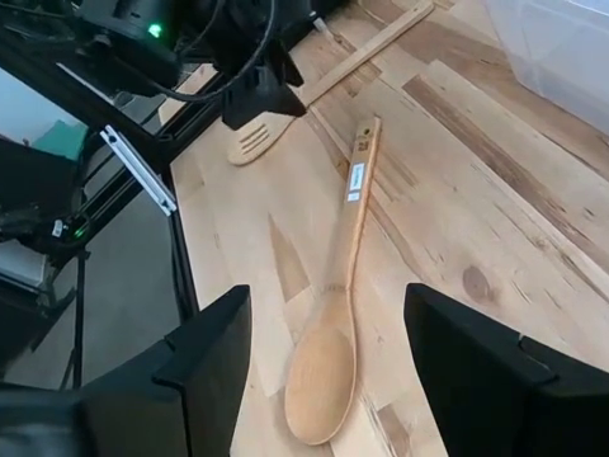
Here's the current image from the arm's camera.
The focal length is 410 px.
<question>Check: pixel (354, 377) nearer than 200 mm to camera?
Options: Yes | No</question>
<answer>No</answer>
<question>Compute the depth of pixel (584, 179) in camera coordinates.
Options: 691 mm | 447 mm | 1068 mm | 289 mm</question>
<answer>289 mm</answer>
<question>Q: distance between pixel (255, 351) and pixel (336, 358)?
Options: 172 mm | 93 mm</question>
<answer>93 mm</answer>
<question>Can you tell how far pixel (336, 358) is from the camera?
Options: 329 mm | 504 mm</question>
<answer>329 mm</answer>
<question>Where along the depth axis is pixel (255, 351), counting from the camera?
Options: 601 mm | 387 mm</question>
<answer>387 mm</answer>
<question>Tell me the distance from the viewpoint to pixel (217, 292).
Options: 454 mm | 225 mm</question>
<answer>454 mm</answer>
